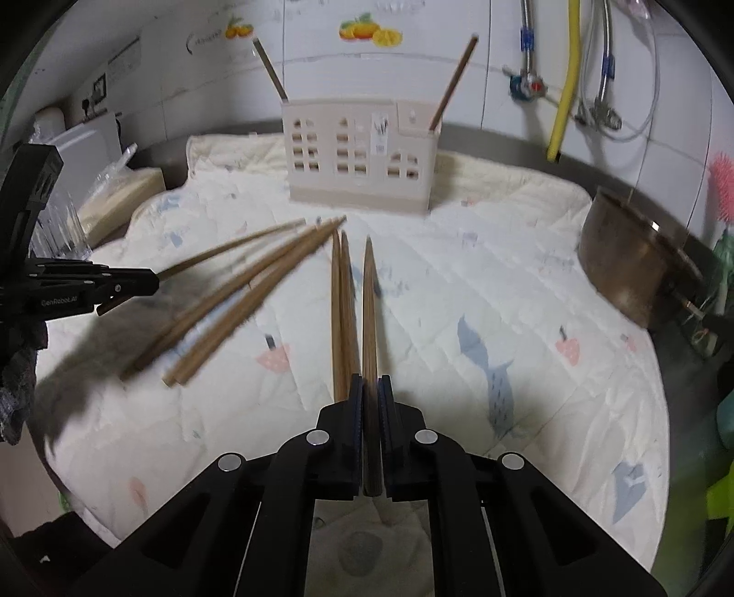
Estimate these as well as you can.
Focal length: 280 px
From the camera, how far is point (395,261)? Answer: ~25.4 centimeters
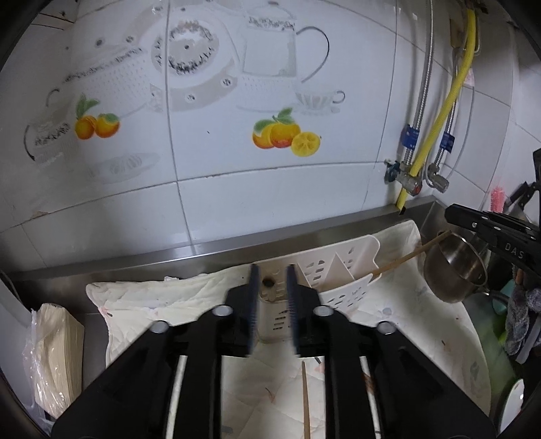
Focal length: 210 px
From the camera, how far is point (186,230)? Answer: ~29.1 centimeters
